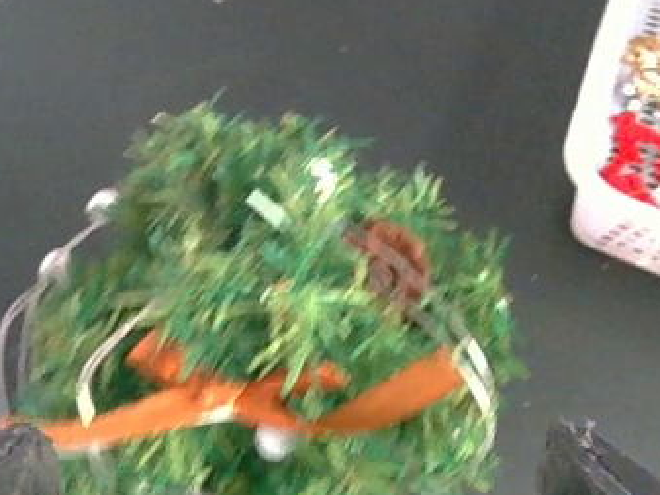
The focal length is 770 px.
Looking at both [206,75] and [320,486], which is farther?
[206,75]

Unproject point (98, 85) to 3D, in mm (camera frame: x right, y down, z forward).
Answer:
(-174, -122, 567)

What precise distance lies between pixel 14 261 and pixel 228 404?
0.319m

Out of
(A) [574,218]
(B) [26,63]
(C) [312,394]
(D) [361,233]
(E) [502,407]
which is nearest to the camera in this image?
(C) [312,394]

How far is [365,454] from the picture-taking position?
240 millimetres

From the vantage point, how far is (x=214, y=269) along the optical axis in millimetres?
191

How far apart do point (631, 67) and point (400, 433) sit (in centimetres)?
46.8

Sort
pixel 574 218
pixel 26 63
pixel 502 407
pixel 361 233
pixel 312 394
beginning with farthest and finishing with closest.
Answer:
pixel 26 63 > pixel 574 218 > pixel 502 407 > pixel 361 233 > pixel 312 394

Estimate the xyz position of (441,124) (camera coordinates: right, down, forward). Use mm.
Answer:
(84, -93, 582)

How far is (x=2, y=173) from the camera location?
1.723ft

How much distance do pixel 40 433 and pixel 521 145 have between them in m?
0.531

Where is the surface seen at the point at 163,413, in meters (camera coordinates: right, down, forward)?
(-0.050, 0.050, 0.233)

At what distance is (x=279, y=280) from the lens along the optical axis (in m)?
0.200

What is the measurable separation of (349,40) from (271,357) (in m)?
0.454

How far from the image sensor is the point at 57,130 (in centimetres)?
54.5

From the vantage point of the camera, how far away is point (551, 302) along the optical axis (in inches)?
20.69

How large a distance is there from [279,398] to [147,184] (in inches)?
3.37

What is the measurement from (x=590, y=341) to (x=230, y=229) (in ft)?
1.118

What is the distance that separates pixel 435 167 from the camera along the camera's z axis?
56.4 centimetres

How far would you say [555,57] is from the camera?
0.625 m

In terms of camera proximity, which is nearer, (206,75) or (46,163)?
(46,163)

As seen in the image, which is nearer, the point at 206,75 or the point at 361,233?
the point at 361,233

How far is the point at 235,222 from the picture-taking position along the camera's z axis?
25.1cm
